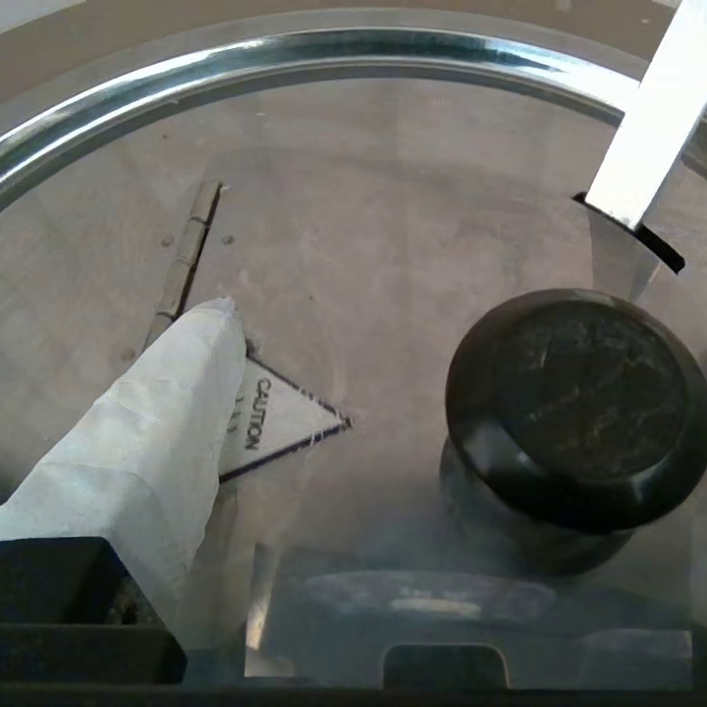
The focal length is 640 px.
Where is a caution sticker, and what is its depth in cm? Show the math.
Position in the image: (276, 423)
Endpoints: (249, 471), (301, 388)
Size in pixels = sqrt((301 - 249)^2 + (471 - 388)^2) = 98 px
Physical size: about 1.9 cm
Distance = focal length * physical size / size in pixels = 640 * 1.9 / 98 = 12.4 cm
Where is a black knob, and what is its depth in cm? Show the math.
Position in the image: (580, 402)
Endpoints: (477, 322), (683, 500)
Size in pixels = sqrt((683 - 477)^2 + (500 - 322)^2) = 272 px
Physical size: about 4.4 cm
Distance = focal length * physical size / size in pixels = 640 * 4.4 / 272 = 10.4 cm
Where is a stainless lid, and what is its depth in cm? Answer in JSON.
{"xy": [353, 237], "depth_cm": 14.7}
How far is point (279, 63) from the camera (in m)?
0.179
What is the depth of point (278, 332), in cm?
13.3
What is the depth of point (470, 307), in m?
0.138
